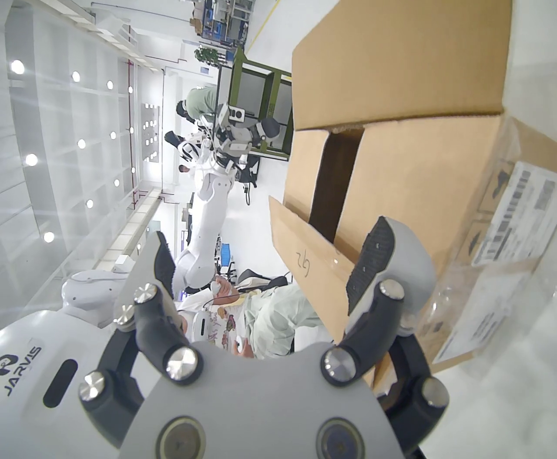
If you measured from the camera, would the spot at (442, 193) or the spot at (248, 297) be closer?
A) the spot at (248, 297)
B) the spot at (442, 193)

B)

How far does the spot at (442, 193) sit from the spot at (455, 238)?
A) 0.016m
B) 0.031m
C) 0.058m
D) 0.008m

B)

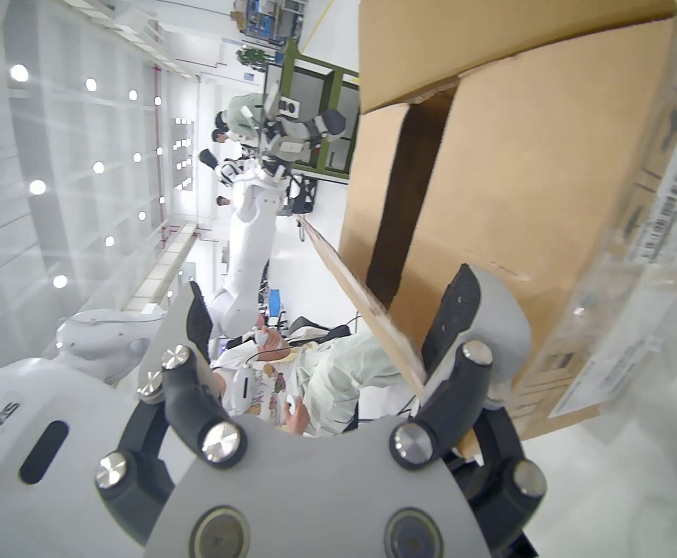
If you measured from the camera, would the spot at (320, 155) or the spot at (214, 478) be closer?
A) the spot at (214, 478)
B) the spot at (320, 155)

A)

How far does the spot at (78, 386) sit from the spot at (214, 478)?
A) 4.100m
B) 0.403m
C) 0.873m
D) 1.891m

B)

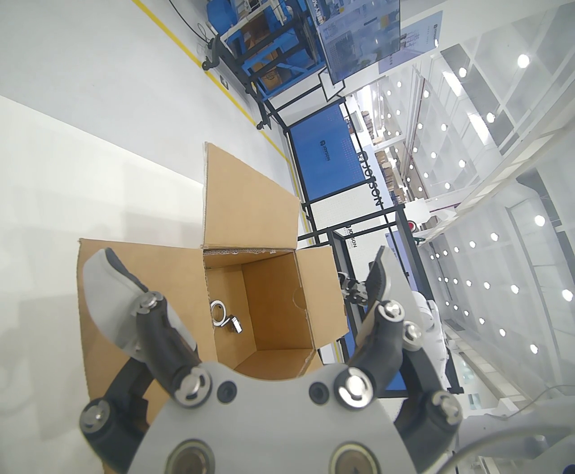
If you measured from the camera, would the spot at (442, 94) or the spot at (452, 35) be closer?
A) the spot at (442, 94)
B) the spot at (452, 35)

B)

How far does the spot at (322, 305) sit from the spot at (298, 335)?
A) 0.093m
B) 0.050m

A)

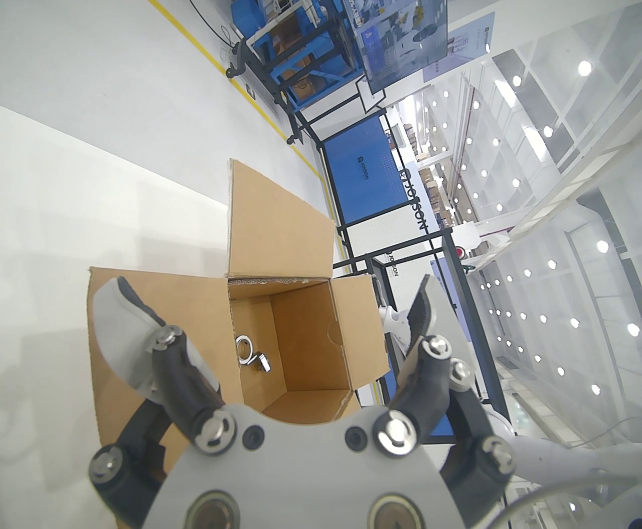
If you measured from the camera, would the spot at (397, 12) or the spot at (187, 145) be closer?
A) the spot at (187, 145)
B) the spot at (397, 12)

A)

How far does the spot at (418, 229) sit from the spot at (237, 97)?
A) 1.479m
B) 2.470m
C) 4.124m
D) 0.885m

B)

